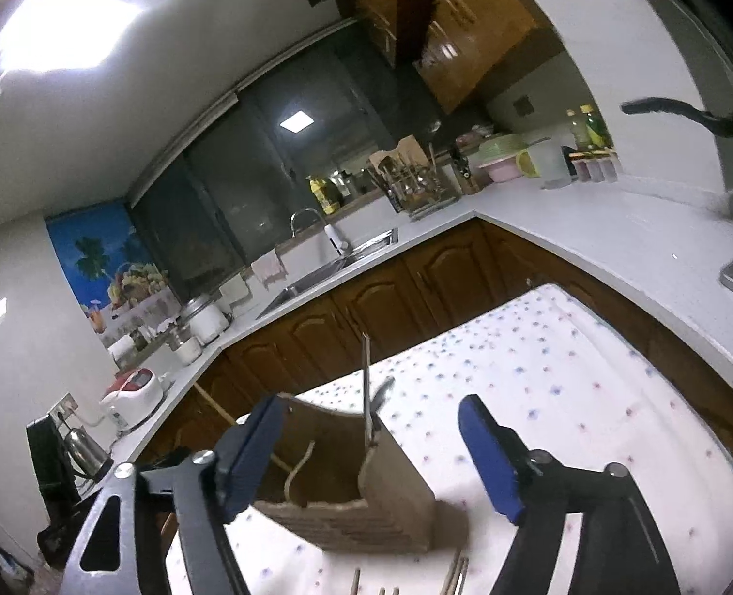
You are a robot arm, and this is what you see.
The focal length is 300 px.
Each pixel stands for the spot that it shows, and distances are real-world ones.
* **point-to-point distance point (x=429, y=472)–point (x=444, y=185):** 1.5 m
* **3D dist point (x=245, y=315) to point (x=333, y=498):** 1.8 m
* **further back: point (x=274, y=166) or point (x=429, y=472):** point (x=274, y=166)
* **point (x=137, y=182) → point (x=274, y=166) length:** 1.3 m
